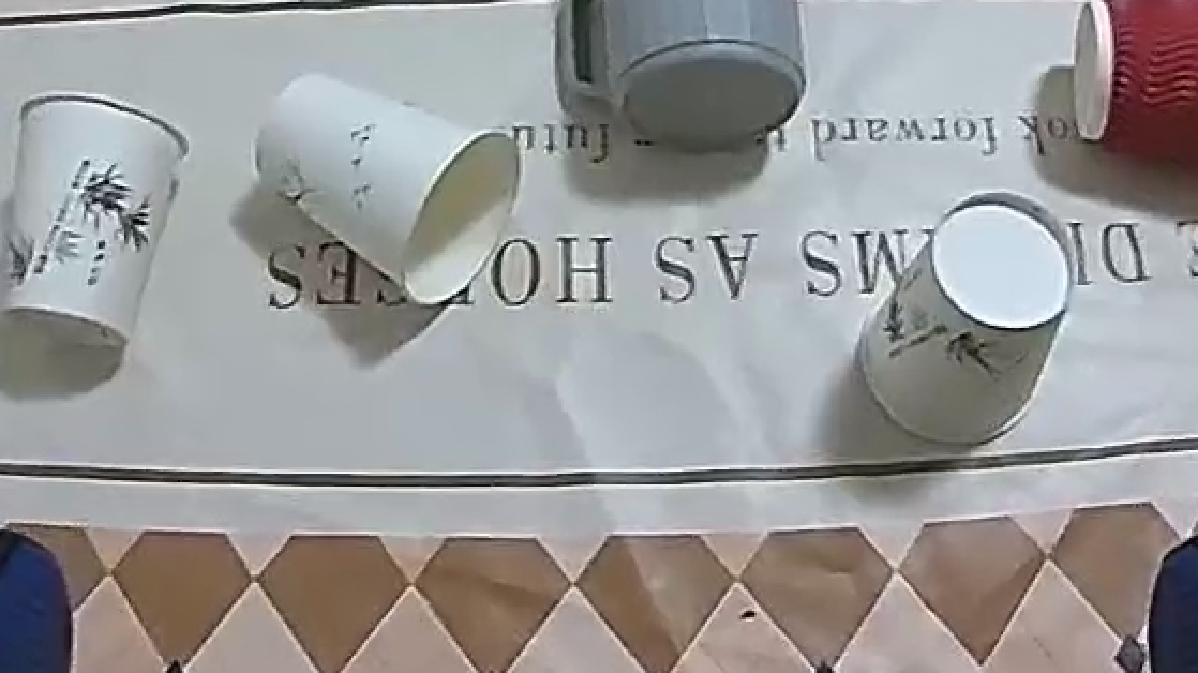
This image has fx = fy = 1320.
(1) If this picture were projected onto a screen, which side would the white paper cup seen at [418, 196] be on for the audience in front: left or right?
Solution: left
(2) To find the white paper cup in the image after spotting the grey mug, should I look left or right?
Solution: left
